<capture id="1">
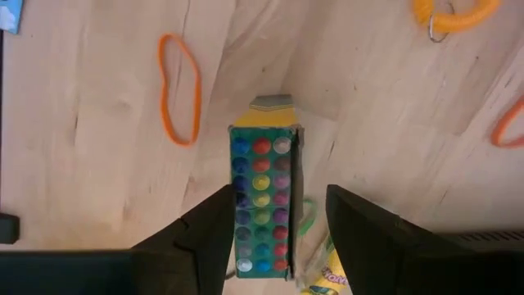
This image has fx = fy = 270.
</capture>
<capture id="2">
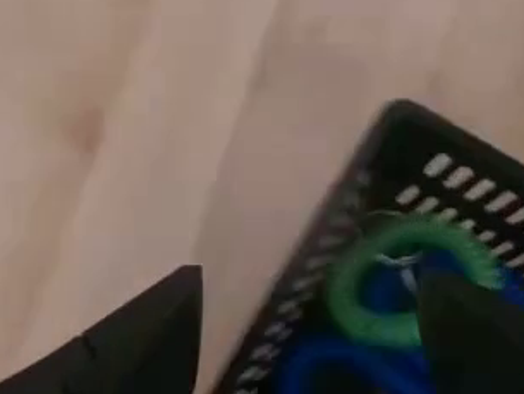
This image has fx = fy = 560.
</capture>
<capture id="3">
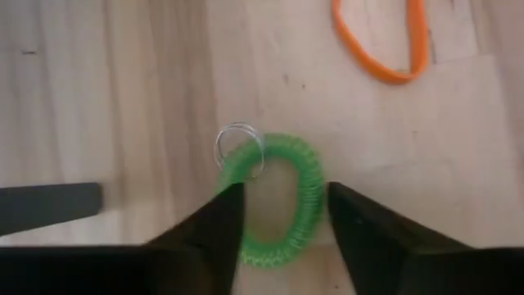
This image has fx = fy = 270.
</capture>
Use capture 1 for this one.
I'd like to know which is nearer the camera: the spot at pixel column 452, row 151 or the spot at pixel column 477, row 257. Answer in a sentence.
When the spot at pixel column 452, row 151 and the spot at pixel column 477, row 257 are compared by distance to the camera, the closer is the spot at pixel column 477, row 257.
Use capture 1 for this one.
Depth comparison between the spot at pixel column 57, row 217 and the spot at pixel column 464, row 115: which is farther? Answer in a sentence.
Comparing how far the spot at pixel column 57, row 217 and the spot at pixel column 464, row 115 are from the camera, the farther is the spot at pixel column 57, row 217.
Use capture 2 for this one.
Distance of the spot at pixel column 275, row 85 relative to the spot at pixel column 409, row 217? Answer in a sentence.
The real-world distance between the spot at pixel column 409, row 217 and the spot at pixel column 275, row 85 is approximately 7.3 centimeters.
